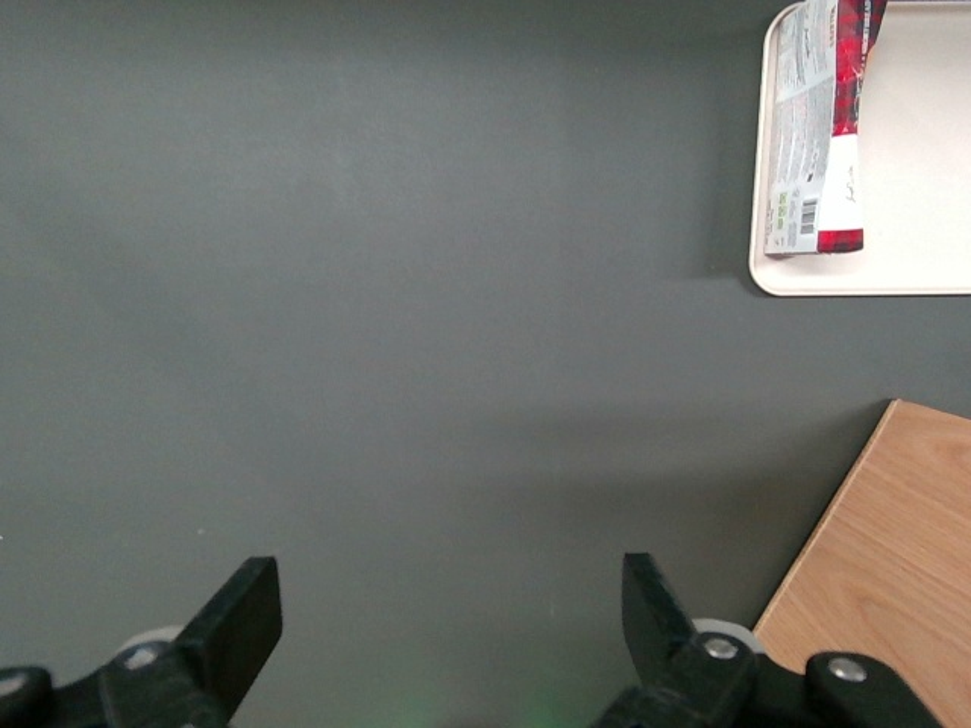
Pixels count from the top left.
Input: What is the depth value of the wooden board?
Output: About 523 millimetres
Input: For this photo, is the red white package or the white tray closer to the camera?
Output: The red white package
